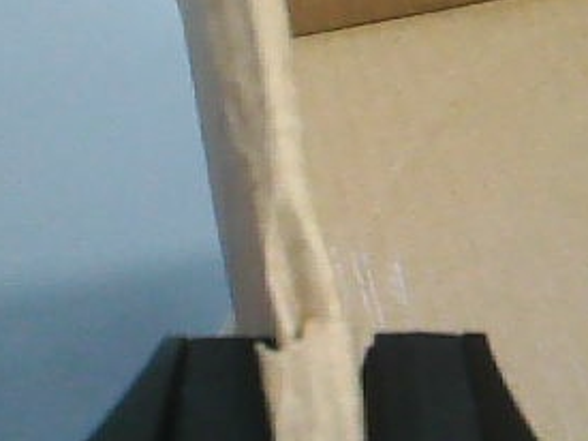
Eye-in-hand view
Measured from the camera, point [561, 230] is 311 millimetres away.
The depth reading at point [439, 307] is 298 millimetres.
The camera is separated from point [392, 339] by 106 millimetres.
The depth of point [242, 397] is 99 millimetres.
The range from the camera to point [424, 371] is 101 millimetres.
